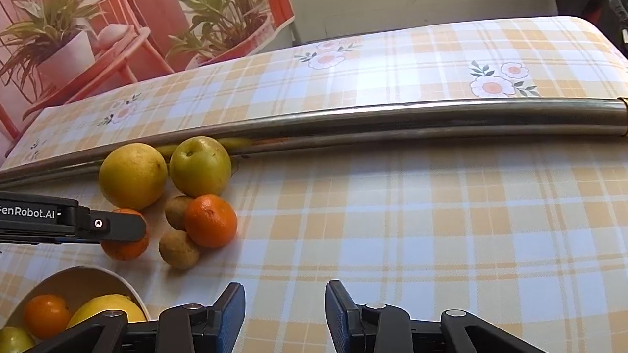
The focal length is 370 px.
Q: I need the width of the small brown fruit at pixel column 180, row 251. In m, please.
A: It's about 0.030 m across.
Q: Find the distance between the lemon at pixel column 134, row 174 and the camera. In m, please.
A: It's roughly 0.269 m from the lens.
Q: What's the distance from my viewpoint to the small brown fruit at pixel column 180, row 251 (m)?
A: Approximately 0.236 m.
